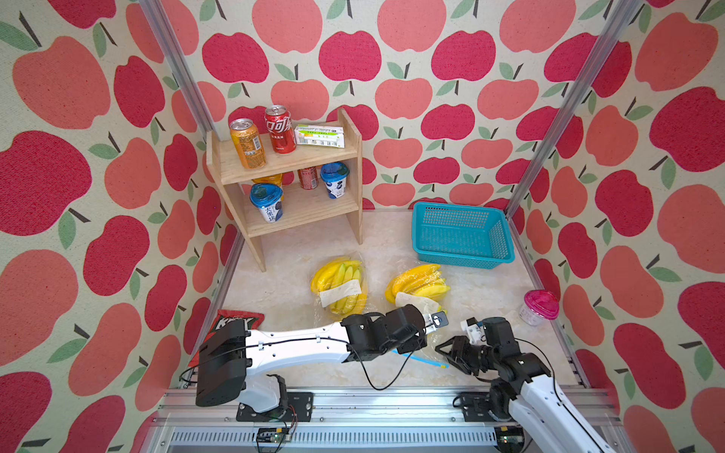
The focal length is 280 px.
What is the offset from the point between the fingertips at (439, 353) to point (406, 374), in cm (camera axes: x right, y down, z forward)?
-9.8, 5.9, -0.6
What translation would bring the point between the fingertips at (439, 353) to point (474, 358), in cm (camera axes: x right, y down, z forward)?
6.2, -3.0, -10.2
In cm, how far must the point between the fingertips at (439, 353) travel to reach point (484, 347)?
14.5
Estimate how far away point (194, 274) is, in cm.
89.2
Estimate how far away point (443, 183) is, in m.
1.174
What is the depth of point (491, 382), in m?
0.701
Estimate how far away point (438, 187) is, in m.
1.191
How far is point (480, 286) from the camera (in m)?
1.004
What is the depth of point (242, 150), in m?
0.682
